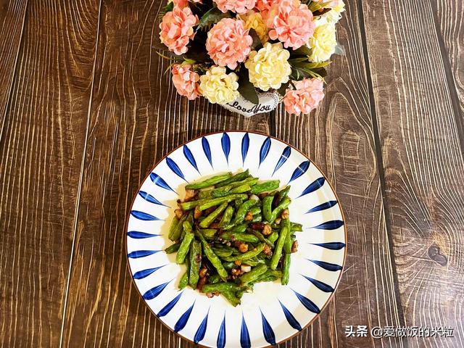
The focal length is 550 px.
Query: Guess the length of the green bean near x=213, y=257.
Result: 6.0 cm
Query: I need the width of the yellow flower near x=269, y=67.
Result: 4.4 cm
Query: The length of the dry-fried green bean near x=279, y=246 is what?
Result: 5.8 cm
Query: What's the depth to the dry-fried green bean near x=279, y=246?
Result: 61.0 cm
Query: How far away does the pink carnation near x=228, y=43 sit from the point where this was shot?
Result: 52.1 cm
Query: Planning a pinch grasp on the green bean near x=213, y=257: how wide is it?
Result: 1.0 cm
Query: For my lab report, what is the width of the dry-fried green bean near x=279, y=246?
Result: 0.8 cm
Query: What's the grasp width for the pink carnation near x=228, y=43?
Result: 4.5 cm
